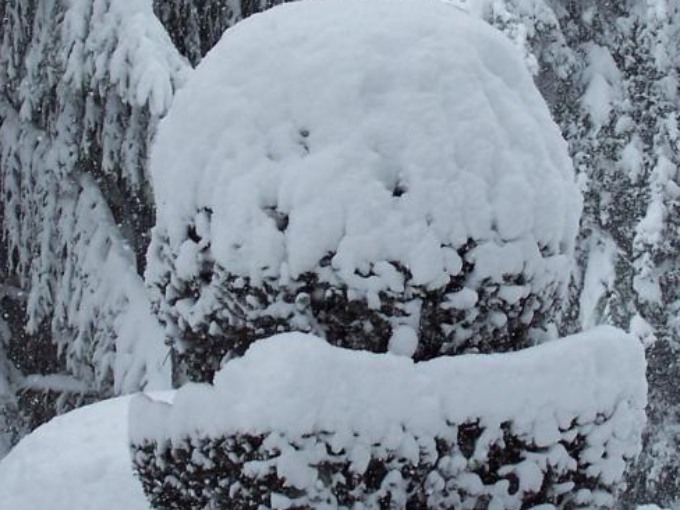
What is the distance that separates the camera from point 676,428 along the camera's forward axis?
1831cm

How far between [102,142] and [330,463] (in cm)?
532

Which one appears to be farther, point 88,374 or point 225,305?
point 88,374

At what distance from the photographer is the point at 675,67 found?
18506 millimetres

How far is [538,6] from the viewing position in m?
17.4

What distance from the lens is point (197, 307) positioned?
405 cm

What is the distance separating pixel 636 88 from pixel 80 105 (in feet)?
38.6

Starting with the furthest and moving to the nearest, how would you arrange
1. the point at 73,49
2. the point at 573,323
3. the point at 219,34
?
1. the point at 573,323
2. the point at 219,34
3. the point at 73,49

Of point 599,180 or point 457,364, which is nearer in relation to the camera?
point 457,364

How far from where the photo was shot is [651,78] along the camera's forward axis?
61.7 feet

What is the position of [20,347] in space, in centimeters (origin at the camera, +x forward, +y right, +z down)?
(957, -212, 61)

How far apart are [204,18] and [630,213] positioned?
10.3 meters

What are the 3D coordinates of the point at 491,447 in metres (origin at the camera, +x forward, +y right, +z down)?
(3.76, 0.40, 0.51)

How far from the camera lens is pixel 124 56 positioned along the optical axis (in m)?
8.00

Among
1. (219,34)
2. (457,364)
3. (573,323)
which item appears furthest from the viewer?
(573,323)

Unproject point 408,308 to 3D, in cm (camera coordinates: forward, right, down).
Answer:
(385, 19, 15)

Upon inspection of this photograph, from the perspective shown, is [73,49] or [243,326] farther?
[73,49]

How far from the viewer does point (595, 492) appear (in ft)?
13.0

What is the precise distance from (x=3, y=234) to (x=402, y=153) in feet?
20.0

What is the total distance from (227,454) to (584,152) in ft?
48.4

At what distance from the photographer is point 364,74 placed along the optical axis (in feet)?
13.2

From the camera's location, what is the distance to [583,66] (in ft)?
60.6

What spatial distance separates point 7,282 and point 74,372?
99cm
